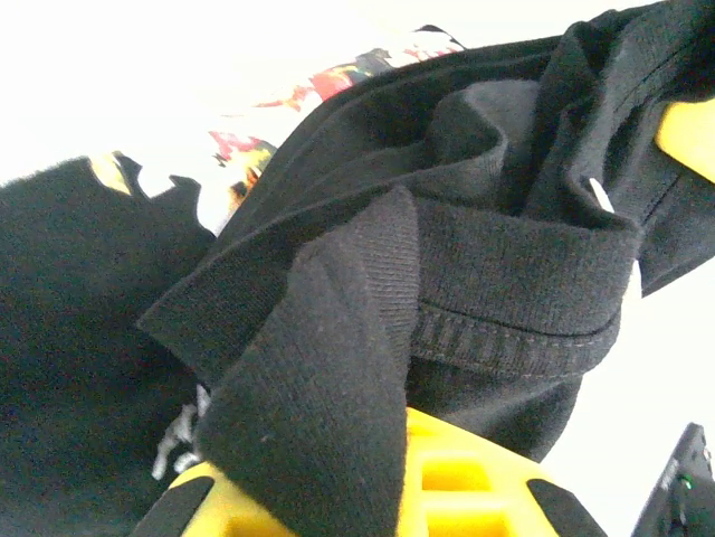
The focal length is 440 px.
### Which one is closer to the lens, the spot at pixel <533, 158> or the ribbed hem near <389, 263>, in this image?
ribbed hem near <389, 263>

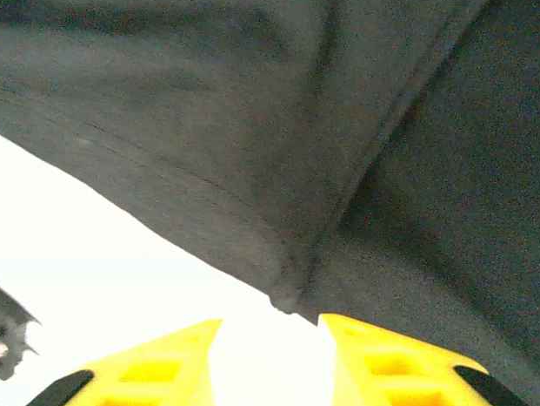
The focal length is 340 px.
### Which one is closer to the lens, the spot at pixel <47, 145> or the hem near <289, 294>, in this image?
hem near <289, 294>

